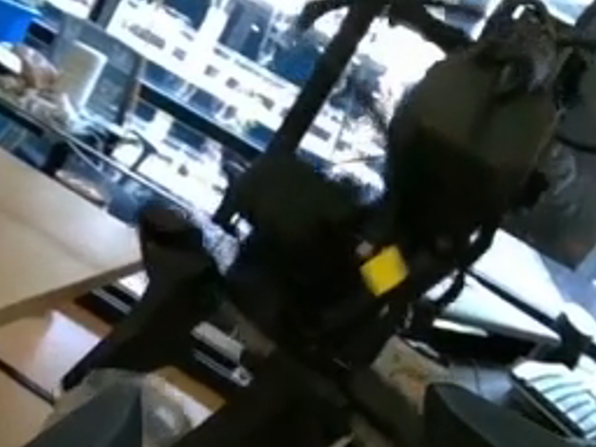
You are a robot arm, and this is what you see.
depth of the surface at (513, 180) - 330 mm
range the surface at (478, 373) to the surface at (94, 357) - 897 mm
depth of the surface at (94, 357) - 323 mm
straight-line distance the surface at (15, 38) to the surface at (513, 180) - 2583 mm
the surface at (178, 296) z-depth - 346 mm
measured depth of the surface at (140, 306) - 342 mm
measured depth of the surface at (478, 373) - 1132 mm
camera-to-surface at (15, 38) distance - 2590 mm
